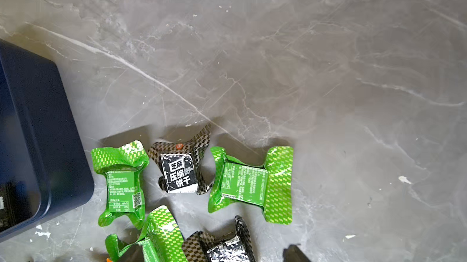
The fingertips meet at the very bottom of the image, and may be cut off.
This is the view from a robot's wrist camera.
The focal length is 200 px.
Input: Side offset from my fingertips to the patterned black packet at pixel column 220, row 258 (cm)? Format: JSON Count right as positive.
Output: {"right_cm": 1.1}
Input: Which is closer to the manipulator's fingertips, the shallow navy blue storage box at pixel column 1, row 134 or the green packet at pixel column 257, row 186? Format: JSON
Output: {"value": "green packet"}
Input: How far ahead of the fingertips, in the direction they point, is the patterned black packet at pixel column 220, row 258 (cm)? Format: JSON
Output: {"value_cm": 6.4}
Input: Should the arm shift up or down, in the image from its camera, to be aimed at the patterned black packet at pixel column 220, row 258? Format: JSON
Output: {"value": "down"}
